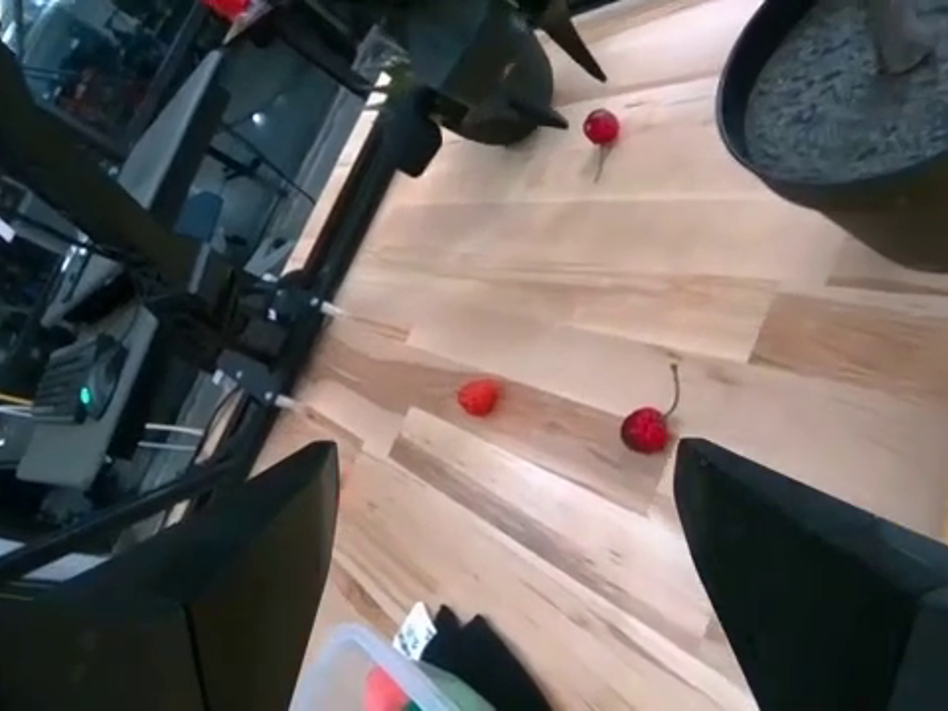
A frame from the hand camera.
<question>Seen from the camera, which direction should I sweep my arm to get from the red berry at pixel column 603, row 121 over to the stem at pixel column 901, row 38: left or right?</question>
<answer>right</answer>
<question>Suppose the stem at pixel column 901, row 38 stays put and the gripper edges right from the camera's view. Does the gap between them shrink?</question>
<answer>yes</answer>
